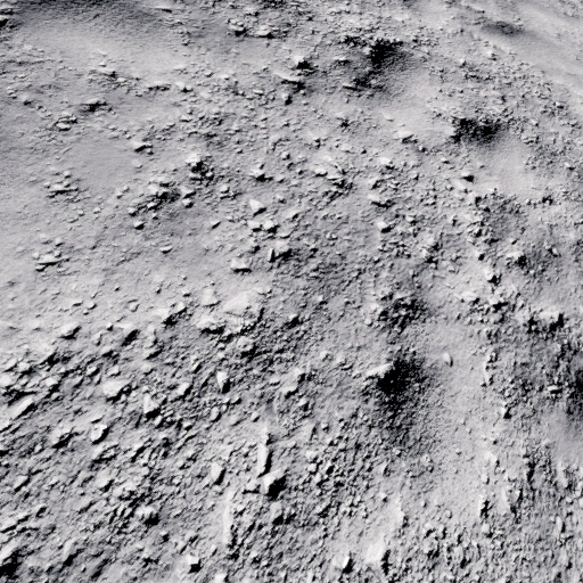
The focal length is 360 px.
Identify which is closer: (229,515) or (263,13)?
(229,515)

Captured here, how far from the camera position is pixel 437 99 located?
2842 millimetres

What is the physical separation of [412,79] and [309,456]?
2.95m

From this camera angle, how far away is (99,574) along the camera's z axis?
3.97ft

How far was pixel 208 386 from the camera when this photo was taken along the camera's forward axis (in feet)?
4.95

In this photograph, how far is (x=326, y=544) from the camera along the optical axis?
1.37 metres

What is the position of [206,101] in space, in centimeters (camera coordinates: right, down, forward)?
(-51, -116, 217)

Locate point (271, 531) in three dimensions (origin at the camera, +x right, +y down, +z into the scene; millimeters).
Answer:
(-63, 833, 1350)

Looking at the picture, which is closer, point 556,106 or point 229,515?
point 229,515

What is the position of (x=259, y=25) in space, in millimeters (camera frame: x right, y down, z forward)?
(-240, -2022, 2638)

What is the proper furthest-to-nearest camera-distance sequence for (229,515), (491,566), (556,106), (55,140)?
(556,106), (55,140), (491,566), (229,515)

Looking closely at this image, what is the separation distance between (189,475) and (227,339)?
1.67 feet

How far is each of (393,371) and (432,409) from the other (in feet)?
0.78

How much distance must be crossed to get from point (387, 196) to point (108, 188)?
1.55 metres

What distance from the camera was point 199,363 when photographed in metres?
1.54

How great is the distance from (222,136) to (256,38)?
42.6 inches

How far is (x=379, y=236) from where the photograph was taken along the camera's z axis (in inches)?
81.4

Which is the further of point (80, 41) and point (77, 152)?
point (80, 41)

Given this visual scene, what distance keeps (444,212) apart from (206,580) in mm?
2178

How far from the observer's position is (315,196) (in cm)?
207

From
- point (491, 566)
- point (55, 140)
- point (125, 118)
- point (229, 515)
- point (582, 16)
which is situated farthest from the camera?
point (582, 16)

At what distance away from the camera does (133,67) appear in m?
2.13

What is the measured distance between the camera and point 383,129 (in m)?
2.49
